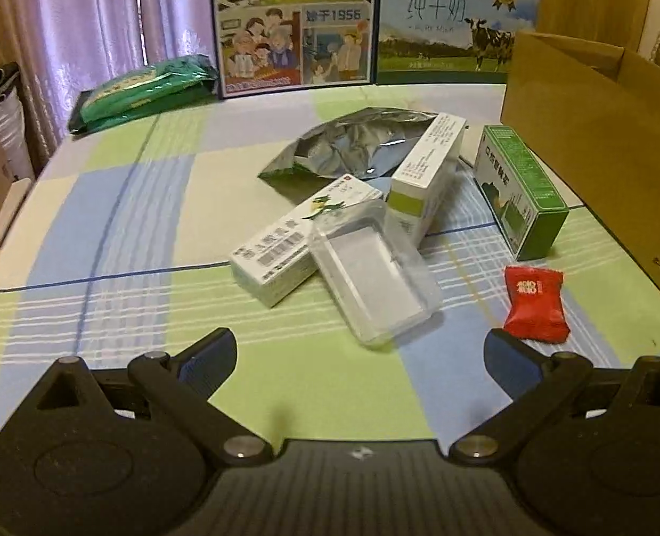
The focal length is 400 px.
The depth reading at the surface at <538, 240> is 27.1 cm.
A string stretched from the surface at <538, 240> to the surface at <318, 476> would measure 27.2 cm.
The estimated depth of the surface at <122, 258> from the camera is 29.5 cm.
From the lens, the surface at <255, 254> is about 26.2 cm away.
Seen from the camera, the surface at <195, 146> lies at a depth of 41.3 cm.
